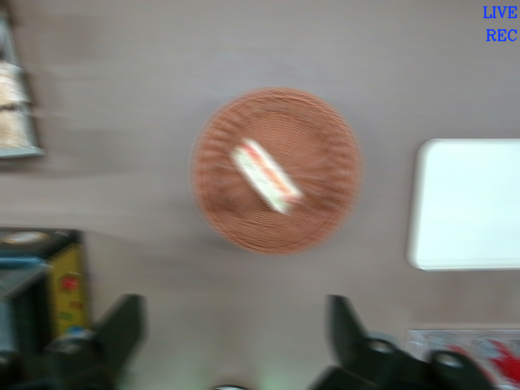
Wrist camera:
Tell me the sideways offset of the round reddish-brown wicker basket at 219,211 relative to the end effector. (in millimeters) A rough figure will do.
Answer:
left by 64
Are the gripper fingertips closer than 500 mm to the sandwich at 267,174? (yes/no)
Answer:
yes
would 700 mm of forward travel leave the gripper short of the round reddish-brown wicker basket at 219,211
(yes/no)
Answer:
no
